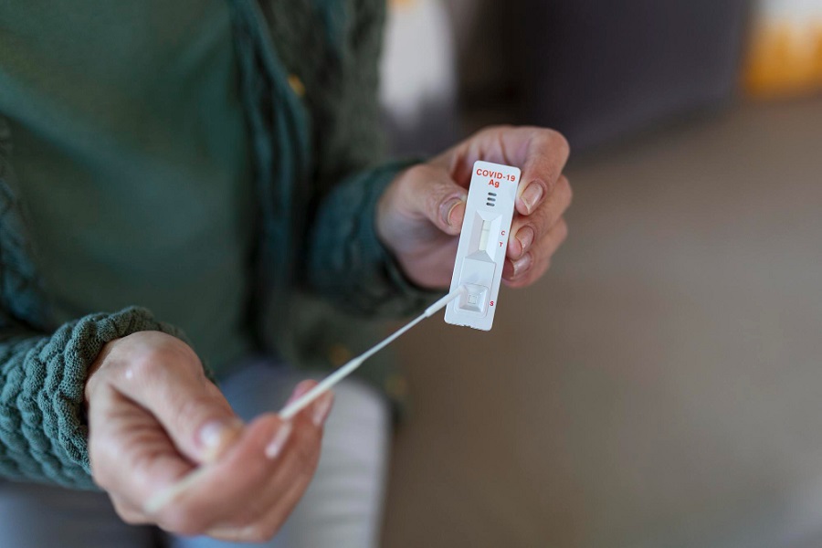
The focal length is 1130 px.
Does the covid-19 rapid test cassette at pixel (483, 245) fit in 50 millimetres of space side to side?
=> yes
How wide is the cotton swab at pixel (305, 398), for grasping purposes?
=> roughly 4 millimetres
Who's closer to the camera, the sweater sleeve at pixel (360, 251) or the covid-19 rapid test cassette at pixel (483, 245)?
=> the covid-19 rapid test cassette
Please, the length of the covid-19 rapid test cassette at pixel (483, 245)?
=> roughly 69 millimetres
